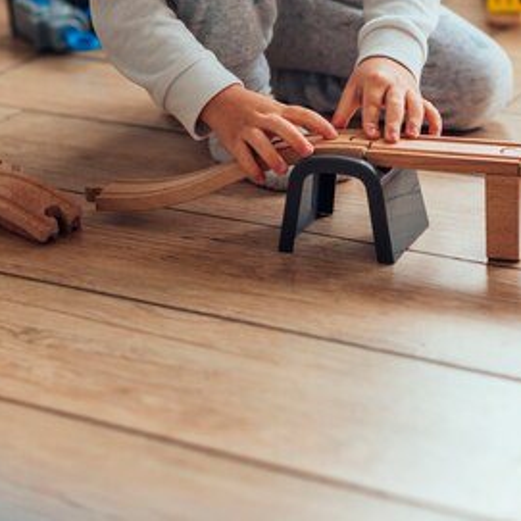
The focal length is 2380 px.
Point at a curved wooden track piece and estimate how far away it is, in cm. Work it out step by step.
Position in the image: (200, 179)
Opposite edges: (95, 204), (368, 143)
Size in the image = √((368 − 95)² + (204 − 143)²) = 280 px
True size ≈ 20.9 cm
Distance from the camera = focal length × true size ÷ size in the image = 2380 × 20.9 ÷ 280 = 177.7 cm
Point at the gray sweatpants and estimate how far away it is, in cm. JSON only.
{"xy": [295, 4], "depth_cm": 192.8}
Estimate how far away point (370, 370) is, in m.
1.54
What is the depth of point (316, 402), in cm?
150.9
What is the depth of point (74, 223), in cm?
176.0
